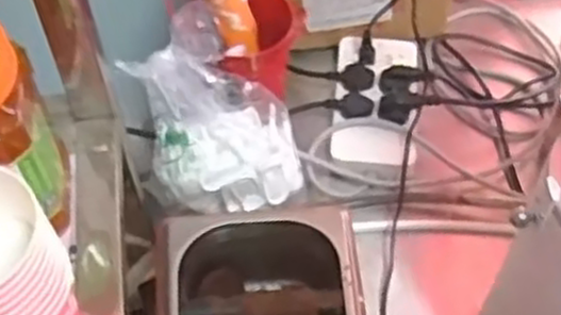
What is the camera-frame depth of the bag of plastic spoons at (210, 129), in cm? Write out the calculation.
Edge pixels: (176, 45), (233, 213)
Real span across the line of sight ~ 16.6 cm
Apparent span = sqrt((233 - 176)**2 + (213 - 45)**2) = 177 px
Focal length ~ 800 px
Depth = focal length * real span / apparent span = 800 * 16.6 / 177 = 75.0 cm
